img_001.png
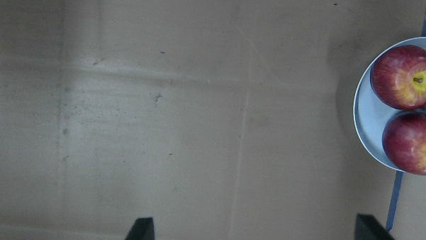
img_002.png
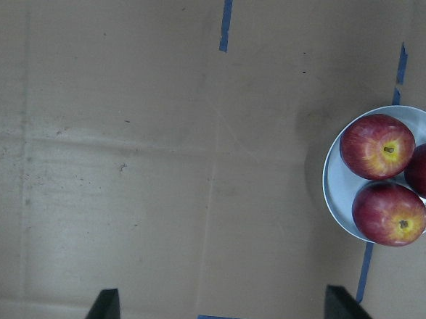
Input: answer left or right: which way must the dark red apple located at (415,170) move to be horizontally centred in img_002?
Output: Left.
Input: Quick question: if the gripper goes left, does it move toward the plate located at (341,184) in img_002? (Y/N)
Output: N.
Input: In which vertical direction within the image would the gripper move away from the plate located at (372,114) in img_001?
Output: Down.
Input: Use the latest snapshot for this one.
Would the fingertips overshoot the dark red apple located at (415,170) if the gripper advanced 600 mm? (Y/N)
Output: Y.
